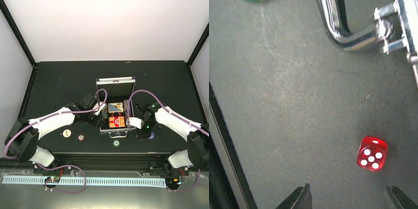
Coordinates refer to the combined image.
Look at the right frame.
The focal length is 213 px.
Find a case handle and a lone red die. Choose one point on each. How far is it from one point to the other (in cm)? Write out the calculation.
Case handle: pixel (343, 30), depth: about 11.5 cm
Lone red die: pixel (372, 153), depth: about 12.2 cm
Difference in the image plane: about 7.0 cm
Depth difference = 12.2 - 11.5 = 0.7 cm
Total distance = sqrt(difference in the image plane^2 + depth difference^2) = sqrt(7.0^2 + 0.7^2) = 7.0 cm
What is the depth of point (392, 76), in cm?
12.4
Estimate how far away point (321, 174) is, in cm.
14.9
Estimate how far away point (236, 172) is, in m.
0.164
